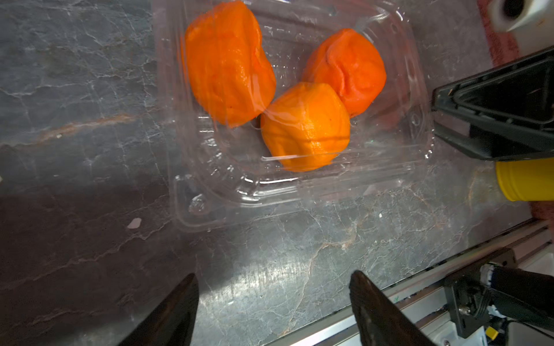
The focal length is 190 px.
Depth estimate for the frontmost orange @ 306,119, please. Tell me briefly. From where the picture was taken, the frontmost orange @ 306,119 is about 14.1 centimeters away.
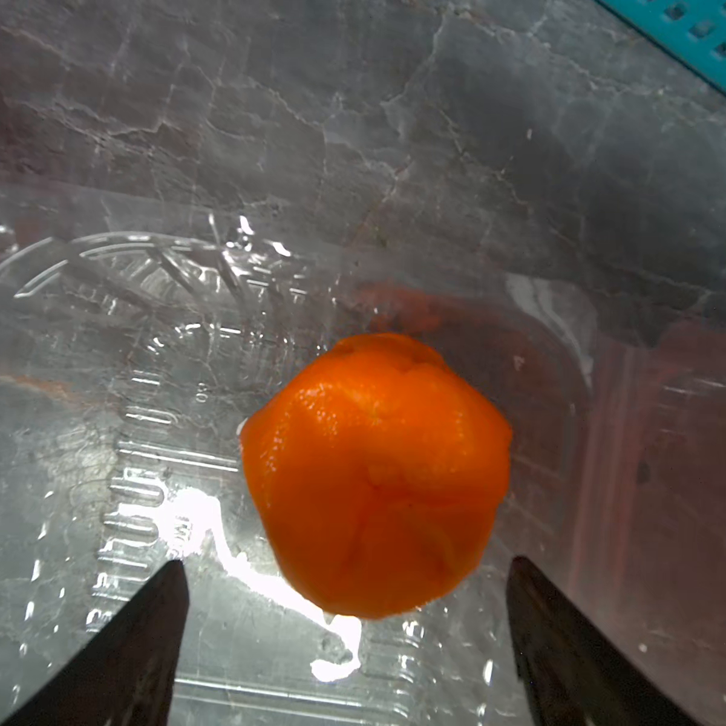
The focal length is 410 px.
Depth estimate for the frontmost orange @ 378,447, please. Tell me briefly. From where the picture was taken, the frontmost orange @ 378,447 is about 10.1 centimeters away.
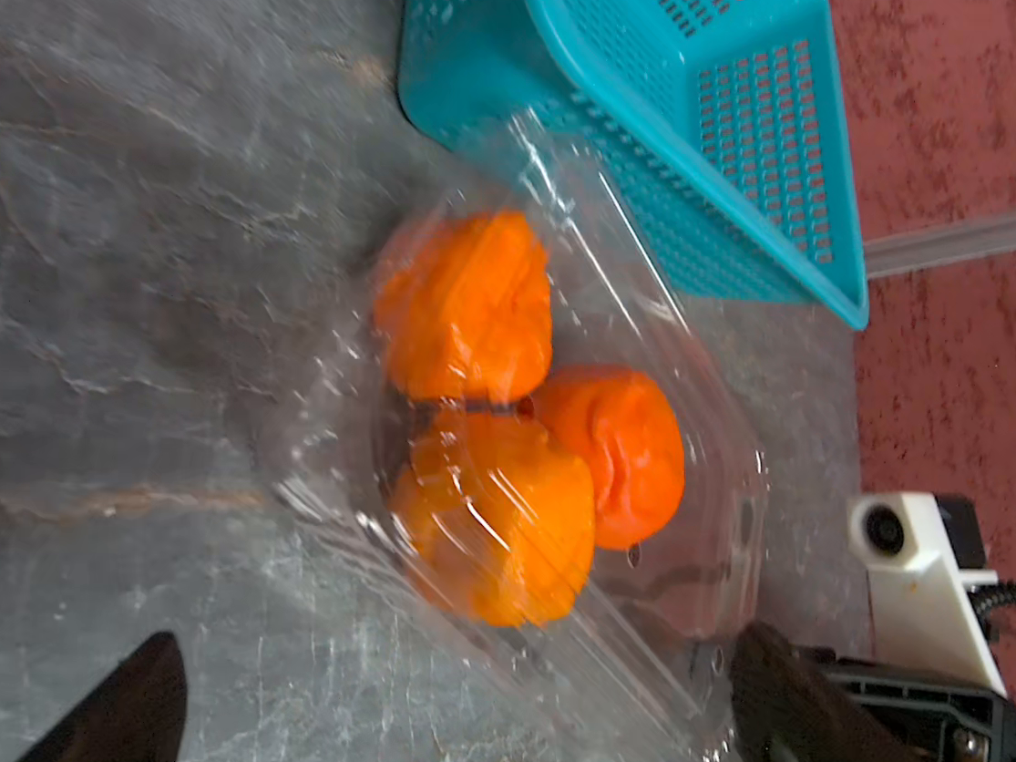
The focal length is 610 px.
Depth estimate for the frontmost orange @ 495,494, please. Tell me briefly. From where the picture was taken, the frontmost orange @ 495,494 is about 19.5 centimeters away.
